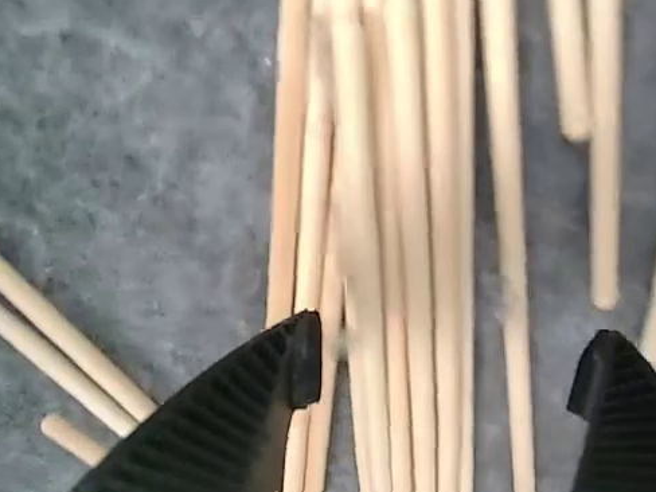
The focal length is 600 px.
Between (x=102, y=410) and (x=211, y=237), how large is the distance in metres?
0.059

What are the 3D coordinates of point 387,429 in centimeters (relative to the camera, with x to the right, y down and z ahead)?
(1.5, 4.5, 14.9)

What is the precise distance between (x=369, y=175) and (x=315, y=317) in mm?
30

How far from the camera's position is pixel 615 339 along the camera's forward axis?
110mm

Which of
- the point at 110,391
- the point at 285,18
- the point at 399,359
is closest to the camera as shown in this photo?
the point at 285,18

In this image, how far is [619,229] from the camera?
0.130 m

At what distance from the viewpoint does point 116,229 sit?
138mm

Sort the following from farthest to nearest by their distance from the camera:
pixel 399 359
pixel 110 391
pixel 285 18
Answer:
pixel 110 391 > pixel 399 359 > pixel 285 18

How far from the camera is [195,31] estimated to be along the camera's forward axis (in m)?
0.116

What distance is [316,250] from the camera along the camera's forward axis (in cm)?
13.2

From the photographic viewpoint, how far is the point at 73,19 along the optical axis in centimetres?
11.7

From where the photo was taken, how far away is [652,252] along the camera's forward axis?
0.433 feet

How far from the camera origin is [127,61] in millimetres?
120

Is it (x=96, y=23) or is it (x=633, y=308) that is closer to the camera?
(x=96, y=23)

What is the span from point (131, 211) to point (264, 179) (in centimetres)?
3.1

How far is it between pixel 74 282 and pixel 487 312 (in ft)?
0.318

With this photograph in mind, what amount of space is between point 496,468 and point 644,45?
0.379ft

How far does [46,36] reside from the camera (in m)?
0.119

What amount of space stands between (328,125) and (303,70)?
11 millimetres

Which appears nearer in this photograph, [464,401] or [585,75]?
[585,75]

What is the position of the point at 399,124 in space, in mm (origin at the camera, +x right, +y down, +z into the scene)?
(13, -23, 111)

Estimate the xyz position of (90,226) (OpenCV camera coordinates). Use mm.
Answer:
(-52, -4, 138)
